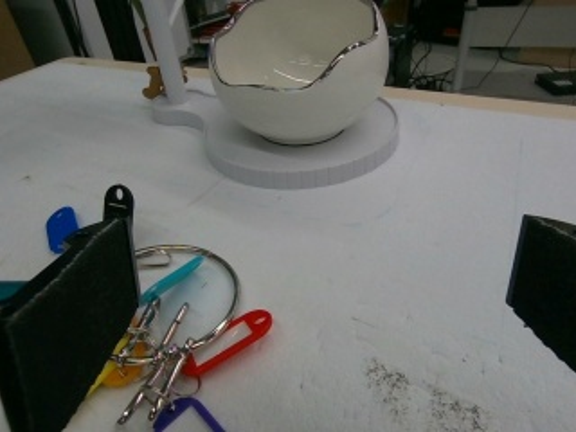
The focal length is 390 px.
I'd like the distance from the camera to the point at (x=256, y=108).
Its depth is about 267 millimetres.
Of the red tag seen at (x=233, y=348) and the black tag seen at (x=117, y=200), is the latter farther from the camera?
Yes.
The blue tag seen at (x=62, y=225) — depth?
The camera is 261 millimetres from the blue tag seen at (x=62, y=225).
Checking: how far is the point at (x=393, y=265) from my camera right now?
That's 219 millimetres.
